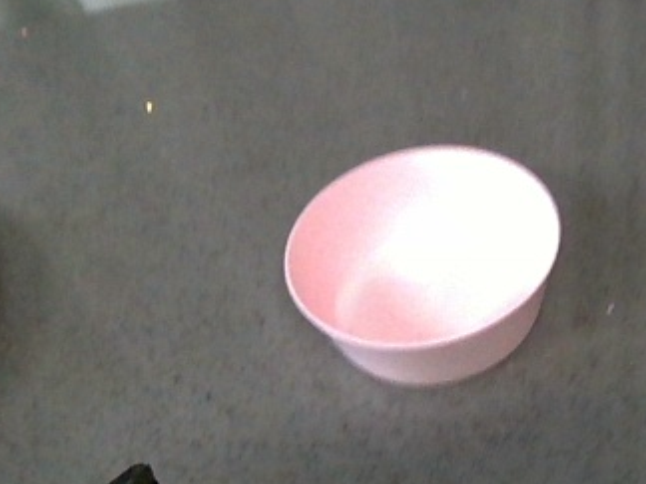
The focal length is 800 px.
From the camera's viewpoint, the farther of pixel (347, 359) and pixel (142, 76) is pixel (142, 76).
From the camera's viewpoint, the farther of pixel (515, 50) and pixel (172, 405) is pixel (515, 50).
From the camera's viewpoint, the farther of pixel (220, 405) and pixel (349, 138) is pixel (349, 138).
From where the picture was taken, pixel (220, 210) is about 0.471 metres away.
The direct distance between pixel (220, 405) and pixel (172, 405) works out to 0.023 metres.
A string stretched from pixel (349, 138) to pixel (347, 359) would measure 0.175 metres.
The real-world distance between pixel (515, 50) and pixel (142, 76) is approximately 0.274 metres.
